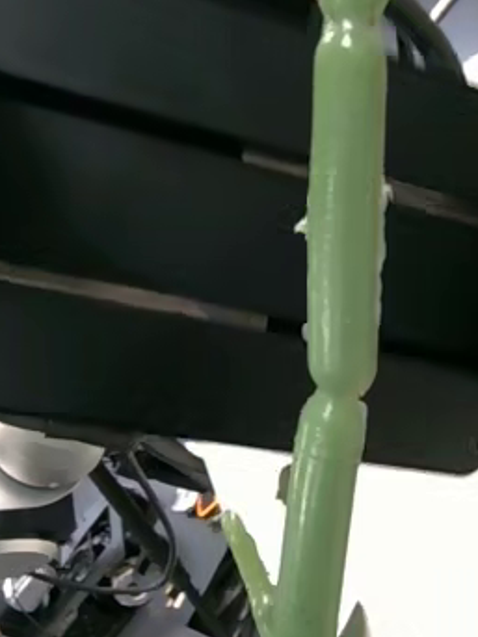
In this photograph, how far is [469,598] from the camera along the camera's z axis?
1.806ft

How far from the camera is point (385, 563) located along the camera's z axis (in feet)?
2.115

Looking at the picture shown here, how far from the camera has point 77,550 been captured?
2758mm

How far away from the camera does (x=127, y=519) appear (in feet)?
4.768

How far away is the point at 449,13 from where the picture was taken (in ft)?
11.070

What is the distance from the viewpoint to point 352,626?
2.039 feet

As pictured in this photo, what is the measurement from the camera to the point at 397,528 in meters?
0.658

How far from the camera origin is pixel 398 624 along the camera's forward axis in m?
0.592
